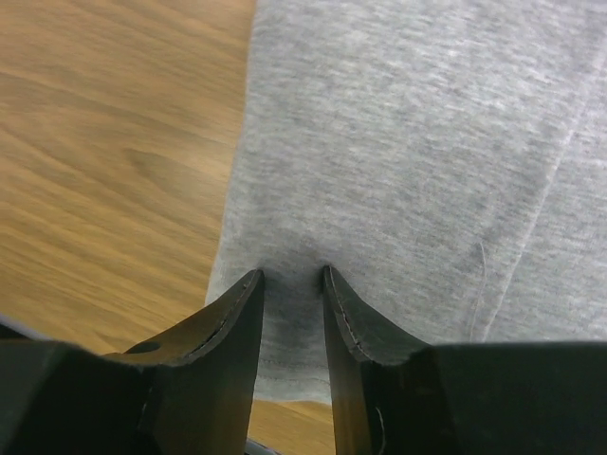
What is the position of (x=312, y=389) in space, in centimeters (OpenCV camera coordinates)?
(0.3, 7.0, 16.5)

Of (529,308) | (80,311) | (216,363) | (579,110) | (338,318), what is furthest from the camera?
(80,311)

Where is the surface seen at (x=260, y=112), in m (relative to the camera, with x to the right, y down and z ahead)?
(-0.016, -0.042, 0.134)

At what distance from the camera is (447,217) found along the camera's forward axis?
5.19 inches

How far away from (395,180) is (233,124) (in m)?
0.062

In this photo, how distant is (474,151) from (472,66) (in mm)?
26

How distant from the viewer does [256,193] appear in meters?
0.142

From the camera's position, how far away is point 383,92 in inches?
4.88

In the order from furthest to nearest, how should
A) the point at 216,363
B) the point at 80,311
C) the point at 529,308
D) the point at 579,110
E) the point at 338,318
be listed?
the point at 80,311, the point at 529,308, the point at 579,110, the point at 338,318, the point at 216,363

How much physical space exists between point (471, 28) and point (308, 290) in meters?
0.106

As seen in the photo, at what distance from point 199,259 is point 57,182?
7.1 centimetres

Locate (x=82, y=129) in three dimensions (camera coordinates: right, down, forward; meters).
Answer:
(-0.091, -0.041, 0.151)

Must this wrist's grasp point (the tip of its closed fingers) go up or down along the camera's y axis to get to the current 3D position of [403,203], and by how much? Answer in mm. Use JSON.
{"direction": "up", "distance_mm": 29}

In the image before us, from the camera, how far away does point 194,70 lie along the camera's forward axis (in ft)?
0.444

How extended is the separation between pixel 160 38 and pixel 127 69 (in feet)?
0.060

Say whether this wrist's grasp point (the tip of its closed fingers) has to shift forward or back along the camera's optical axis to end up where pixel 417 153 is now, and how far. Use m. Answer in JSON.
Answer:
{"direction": "back", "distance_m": 0.022}

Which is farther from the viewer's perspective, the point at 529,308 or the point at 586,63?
the point at 529,308

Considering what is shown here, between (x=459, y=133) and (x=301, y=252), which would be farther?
(x=301, y=252)

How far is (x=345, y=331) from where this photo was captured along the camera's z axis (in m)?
0.085

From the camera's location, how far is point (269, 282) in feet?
0.496

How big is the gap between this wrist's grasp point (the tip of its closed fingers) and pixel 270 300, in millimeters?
14

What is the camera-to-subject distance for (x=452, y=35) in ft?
0.378

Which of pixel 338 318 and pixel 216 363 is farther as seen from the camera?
pixel 338 318

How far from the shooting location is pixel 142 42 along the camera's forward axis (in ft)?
0.444

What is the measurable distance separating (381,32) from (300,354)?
12.5 centimetres

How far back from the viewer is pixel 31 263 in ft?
0.584

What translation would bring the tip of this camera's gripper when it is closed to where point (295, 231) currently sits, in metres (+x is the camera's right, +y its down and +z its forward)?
(0.002, -0.019, -0.007)
